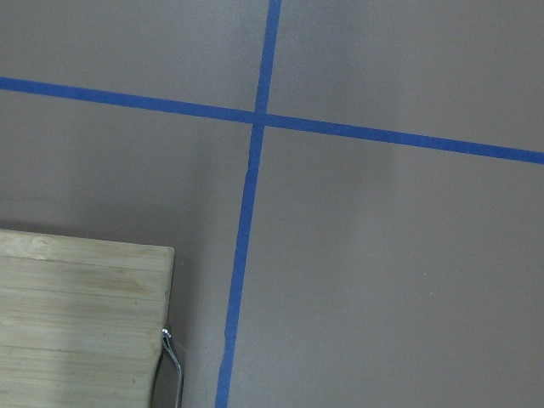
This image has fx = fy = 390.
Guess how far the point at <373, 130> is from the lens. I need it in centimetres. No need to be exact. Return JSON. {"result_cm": 34}
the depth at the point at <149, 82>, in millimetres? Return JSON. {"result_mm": 331}
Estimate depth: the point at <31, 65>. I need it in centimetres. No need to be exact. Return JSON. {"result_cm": 33}
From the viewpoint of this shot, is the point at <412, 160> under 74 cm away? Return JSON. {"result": true}
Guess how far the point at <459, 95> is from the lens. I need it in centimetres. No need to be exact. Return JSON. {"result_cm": 35}
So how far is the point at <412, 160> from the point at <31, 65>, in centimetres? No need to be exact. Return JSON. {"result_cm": 33}
